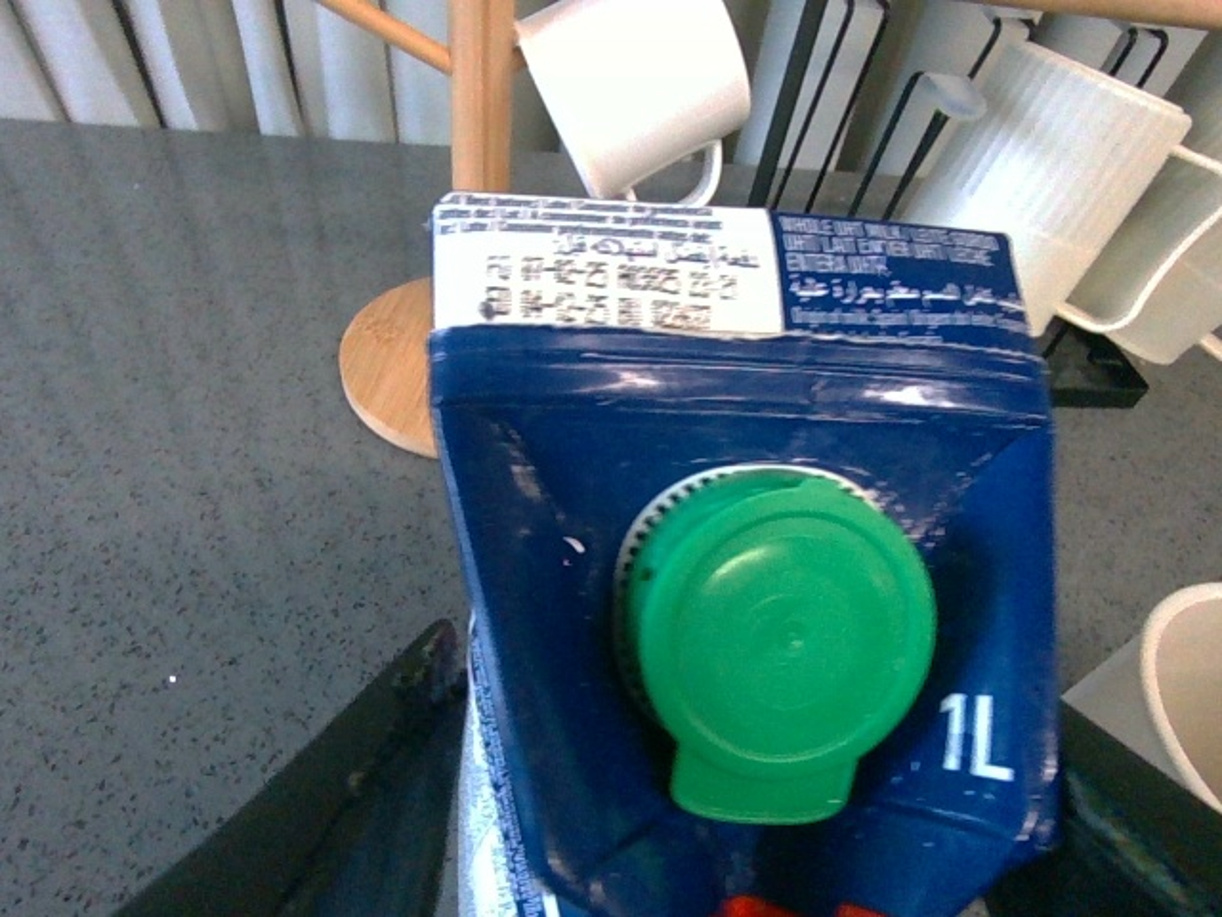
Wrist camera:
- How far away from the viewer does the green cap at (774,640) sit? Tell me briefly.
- Around 65 mm.
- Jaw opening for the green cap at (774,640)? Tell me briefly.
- Maybe 27 mm.
